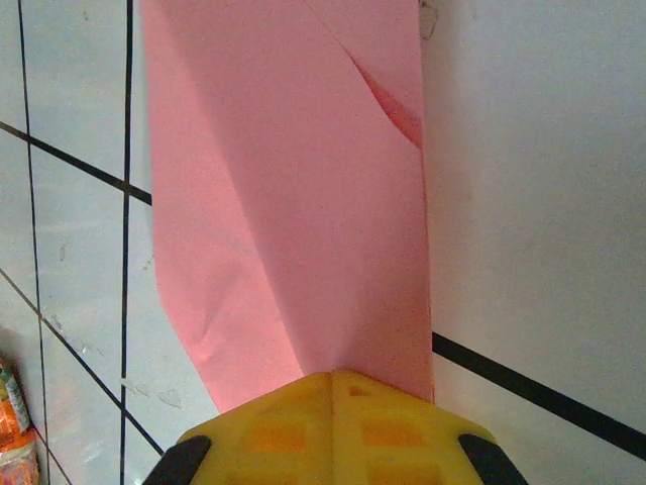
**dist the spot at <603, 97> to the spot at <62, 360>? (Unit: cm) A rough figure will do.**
around 26 centimeters

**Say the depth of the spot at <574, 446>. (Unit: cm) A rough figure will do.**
around 7 centimeters

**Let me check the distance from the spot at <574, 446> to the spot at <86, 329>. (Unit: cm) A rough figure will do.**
around 20 centimeters

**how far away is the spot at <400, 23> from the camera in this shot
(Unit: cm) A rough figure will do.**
around 7 centimeters

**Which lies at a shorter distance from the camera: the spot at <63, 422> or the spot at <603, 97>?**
the spot at <603, 97>

